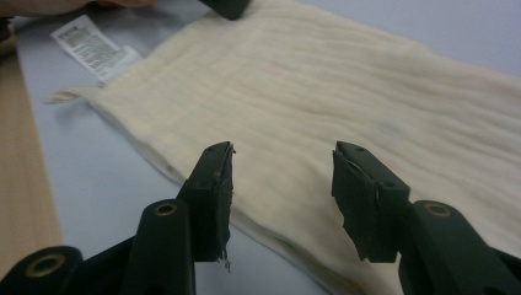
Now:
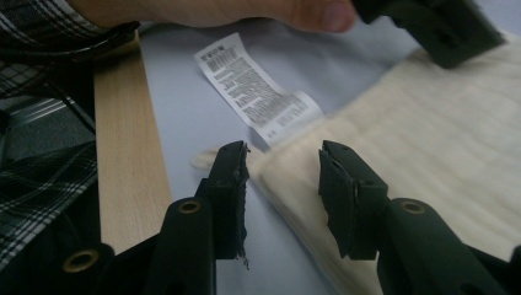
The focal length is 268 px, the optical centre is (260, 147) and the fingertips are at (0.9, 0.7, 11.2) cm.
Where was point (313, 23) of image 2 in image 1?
[131, 1]
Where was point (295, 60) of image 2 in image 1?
[138, 32]
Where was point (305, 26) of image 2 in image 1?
[126, 1]
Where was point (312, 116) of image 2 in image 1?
[132, 58]
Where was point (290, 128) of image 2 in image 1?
[117, 68]
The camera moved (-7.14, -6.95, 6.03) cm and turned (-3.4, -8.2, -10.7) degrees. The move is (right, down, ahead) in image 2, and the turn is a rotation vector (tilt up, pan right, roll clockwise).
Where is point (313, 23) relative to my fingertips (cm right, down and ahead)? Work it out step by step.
Same point in image 1: (131, 1)
Lens distortion: small
With the camera's turn undone = (131, 1) rotated by (3.4, 8.2, 10.7) degrees = (201, -30)
Disparity in x = 201 − 313 = -112 px
Pixels from centre = 201 − 260 = -59 px
Depth = (focal length × move right − pixels from centre × move ahead) ÷ disparity = (268 × (-7.14) − (-59) × 6.03) ÷ (-112) = (-1913.52 − (-355.77)) ÷ (-112) = -1557.75 ÷ (-112) = 13.9 cm
Right of the camera = (x − centre x) × depth ÷ focal length = (313 − 260) × 13.9 ÷ 268 = 2.7 cm
Down from the camera = (y − centre y) × depth ÷ focal length = (23 − 147) × 13.9 ÷ 268 = -6.4 cm
Offset = (right, down, depth) − fingertips = (2.7, -6.4, 13.9) − (0.9, 0.7, 11.2) = (1.8, -7.1, 2.7) cm
Would closing now pinch that exact spot? no
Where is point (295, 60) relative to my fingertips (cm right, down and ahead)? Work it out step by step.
Same point in image 1: (138, 32)
Lens distortion: small
With the camera's turn undone = (138, 32) rotated by (3.4, 8.2, 10.7) degrees = (203, 2)
Disparity in x = 203 − 295 = -92 px
Pixels from centre = 203 − 260 = -57 px
Depth = (focal length × move right − pixels from centre × move ahead) ÷ disparity = (268 × (-7.14) − (-57) × 6.03) ÷ (-92) = (-1913.52 − (-343.71)) ÷ (-92) = -1569.81 ÷ (-92) = 17.1 cm
Right of the camera = (x − centre x) × depth ÷ focal length = (295 − 260) × 17.1 ÷ 268 = 2.2 cm
Down from the camera = (y − centre y) × depth ÷ focal length = (60 − 147) × 17.1 ÷ 268 = -5.6 cm
Offset = (right, down, depth) − fingertips = (2.2, -5.6, 17.1) − (0.9, 0.7, 11.2) = (1.3, -6.3, 5.9) cm
Would closing now pinch that exact spot? no
